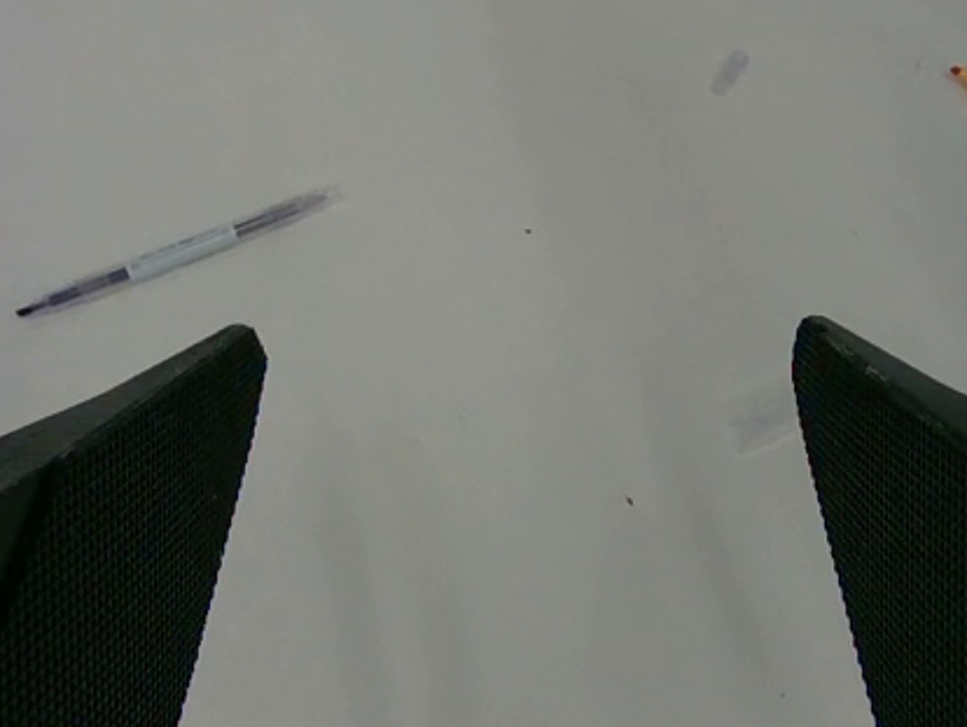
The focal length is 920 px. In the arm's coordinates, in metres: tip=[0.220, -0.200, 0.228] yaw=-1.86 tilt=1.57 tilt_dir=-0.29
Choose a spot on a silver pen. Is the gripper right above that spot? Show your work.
Silver pen: pixel (290, 211)
Where the gripper would land: (432, 676)
Offset right in the picture ≈ -0.080 m
Offset up in the picture ≈ 0.197 m
Picture right, in the arm's axes = (cos(yaw), sin(yaw)) = (cos(-1.86), sin(-1.86)) = (-0.285, -0.958)
Picture up, in the arm's axes = (-sin(yaw), cos(yaw)) = (0.958, -0.285)
Move = offset right * picture right + offset up * picture up = -0.080 * (-0.285, -0.958) + 0.197 * (0.958, -0.285) = (0.212, 0.020) m
Target = tip + move = (0.220, -0.200) + (0.212, 0.020) = (0.432, -0.180) m
Length of the move = sqrt(0.212^2 + 0.020^2) = 0.213 m
Lined up (within 0.02 m)? 0.213 >= 0.02, so no
